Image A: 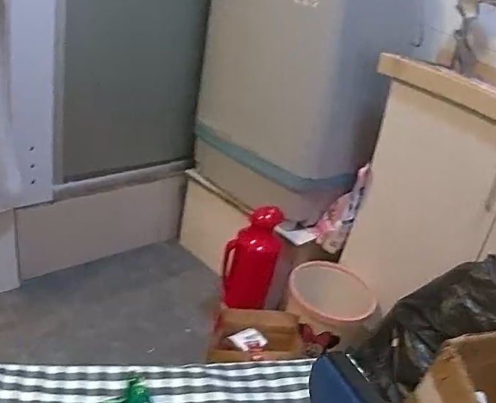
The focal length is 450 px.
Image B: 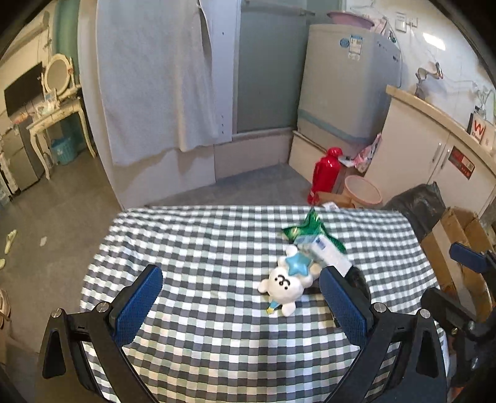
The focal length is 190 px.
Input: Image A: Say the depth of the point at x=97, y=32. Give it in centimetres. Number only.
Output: 107.1
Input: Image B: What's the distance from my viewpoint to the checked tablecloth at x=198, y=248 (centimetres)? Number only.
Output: 25.4
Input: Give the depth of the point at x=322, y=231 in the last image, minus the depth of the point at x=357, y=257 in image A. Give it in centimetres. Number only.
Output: -93.5
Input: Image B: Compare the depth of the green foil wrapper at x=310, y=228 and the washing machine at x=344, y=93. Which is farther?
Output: washing machine
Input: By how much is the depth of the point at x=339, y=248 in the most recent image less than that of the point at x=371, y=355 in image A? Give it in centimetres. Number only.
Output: 71.6
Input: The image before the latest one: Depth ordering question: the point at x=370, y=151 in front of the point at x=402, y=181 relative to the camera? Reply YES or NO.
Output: NO
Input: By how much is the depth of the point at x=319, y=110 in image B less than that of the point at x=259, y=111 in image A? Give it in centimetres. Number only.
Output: 25.3
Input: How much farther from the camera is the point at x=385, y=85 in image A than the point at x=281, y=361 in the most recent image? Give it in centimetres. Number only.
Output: 101.2
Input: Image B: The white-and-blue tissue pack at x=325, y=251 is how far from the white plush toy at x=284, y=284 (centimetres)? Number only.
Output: 5.6
